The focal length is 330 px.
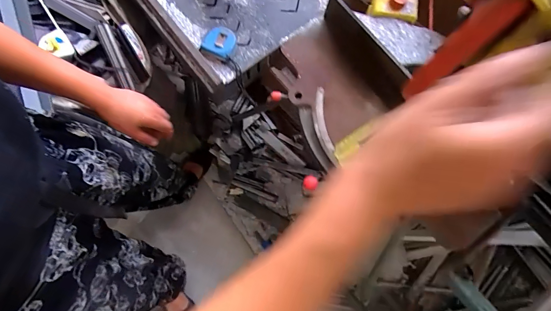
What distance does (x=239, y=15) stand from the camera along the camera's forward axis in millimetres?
781

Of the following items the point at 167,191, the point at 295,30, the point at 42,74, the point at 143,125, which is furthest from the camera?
the point at 167,191

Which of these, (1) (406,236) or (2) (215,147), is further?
(2) (215,147)

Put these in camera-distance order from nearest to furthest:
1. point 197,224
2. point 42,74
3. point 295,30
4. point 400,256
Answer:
point 42,74
point 295,30
point 400,256
point 197,224

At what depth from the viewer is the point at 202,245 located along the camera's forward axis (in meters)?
1.333

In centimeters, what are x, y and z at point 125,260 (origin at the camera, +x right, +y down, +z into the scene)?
(-32.0, 22.5, 71.3)

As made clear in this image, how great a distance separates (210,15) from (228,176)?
0.728m

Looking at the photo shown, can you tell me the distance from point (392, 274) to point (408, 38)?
83.3cm

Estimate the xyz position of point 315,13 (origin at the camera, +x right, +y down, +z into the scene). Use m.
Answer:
(0.093, -0.332, 0.779)

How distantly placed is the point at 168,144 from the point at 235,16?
2.452 feet

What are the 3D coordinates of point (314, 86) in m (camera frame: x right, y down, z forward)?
(0.089, -0.155, 0.749)

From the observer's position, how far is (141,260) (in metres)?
0.779

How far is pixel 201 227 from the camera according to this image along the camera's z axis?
1354 mm

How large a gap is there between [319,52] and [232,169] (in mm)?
736

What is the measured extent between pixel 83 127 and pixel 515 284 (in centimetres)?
154.9

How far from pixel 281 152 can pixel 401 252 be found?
56.6 centimetres

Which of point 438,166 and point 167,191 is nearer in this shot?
point 438,166

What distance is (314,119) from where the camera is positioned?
0.716 meters

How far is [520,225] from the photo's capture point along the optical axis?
31.33 inches

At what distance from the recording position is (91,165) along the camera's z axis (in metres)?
0.536

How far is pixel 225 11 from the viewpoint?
0.783 metres

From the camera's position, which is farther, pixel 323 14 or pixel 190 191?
pixel 190 191

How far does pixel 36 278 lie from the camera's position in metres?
0.403
